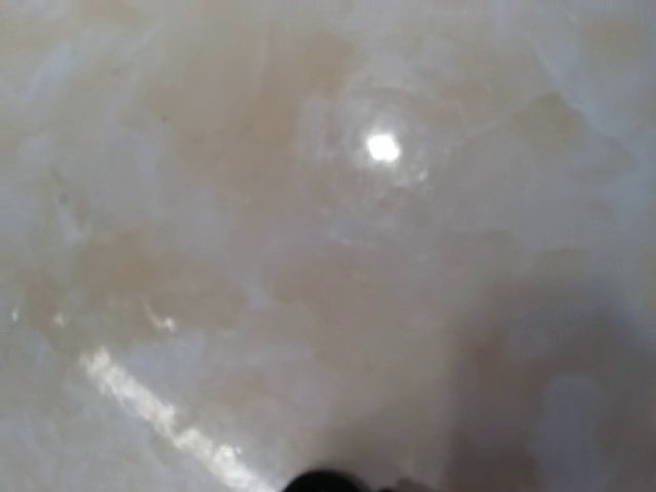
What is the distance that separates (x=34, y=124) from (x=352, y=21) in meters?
0.088

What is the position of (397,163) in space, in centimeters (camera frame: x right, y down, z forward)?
(1.5, -1.7, 10.3)

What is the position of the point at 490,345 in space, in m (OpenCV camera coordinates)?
(0.032, 0.019, 0.098)

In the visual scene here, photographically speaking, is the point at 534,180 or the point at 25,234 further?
the point at 25,234

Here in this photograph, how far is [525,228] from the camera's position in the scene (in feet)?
0.317

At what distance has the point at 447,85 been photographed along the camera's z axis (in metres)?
0.101

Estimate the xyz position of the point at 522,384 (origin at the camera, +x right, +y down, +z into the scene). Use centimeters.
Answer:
(3.9, 2.7, 9.6)

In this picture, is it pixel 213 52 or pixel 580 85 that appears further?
pixel 213 52

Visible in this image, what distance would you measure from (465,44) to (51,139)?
0.104 metres

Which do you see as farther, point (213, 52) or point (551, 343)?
point (213, 52)

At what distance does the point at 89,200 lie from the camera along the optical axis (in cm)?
12.2

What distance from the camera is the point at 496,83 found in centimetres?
9.9

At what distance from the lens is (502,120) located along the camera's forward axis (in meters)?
0.098

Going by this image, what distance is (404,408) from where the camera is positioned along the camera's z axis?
10.2 cm

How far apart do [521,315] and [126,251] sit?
0.088 meters

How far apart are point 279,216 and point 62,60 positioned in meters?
0.076

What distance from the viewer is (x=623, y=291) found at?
0.091 m

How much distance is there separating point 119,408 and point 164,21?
0.095m

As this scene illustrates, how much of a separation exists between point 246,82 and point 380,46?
0.030 meters

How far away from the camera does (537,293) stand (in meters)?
0.096

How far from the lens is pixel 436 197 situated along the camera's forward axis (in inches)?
3.99
